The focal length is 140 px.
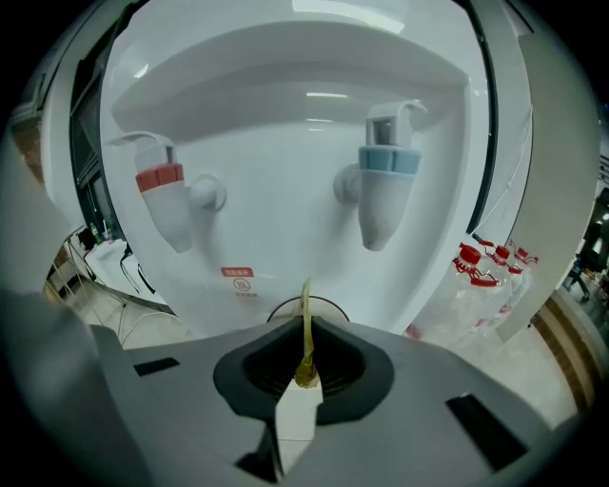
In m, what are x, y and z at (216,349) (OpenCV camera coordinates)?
(-0.047, 0.056, 0.059)

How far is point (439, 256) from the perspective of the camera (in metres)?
0.103

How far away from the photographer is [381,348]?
0.061 metres

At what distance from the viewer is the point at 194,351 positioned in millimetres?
50

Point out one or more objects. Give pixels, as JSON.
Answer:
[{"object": "red tap", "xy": [161, 195]}, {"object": "white water dispenser", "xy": [285, 161]}, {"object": "thin yellow-green strip", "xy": [305, 309]}, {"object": "blue tap", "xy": [385, 181]}]

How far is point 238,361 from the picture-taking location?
0.053 metres

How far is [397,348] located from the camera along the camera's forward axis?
0.058m

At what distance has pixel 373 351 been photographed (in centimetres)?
5.9

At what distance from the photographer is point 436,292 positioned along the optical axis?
0.349m

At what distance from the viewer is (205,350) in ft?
0.179
